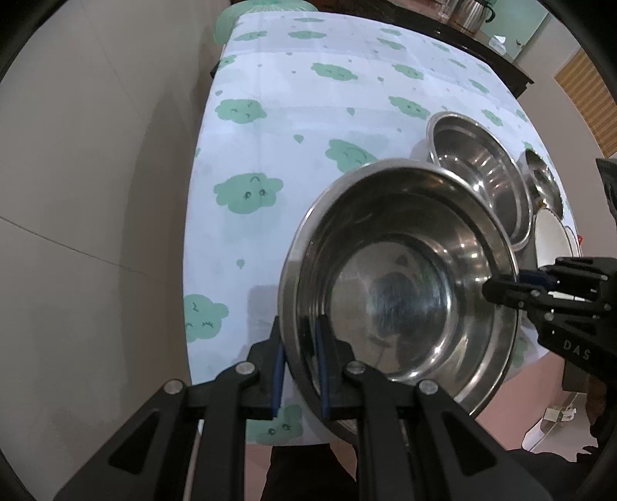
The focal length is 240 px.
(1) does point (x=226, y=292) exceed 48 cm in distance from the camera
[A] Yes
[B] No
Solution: [B] No
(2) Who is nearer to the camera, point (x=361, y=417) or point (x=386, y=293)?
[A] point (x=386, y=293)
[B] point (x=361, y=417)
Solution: [B] point (x=361, y=417)
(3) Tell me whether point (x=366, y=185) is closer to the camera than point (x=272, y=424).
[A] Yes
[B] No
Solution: [A] Yes
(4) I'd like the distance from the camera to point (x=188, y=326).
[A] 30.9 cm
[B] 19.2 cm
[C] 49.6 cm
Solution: [B] 19.2 cm
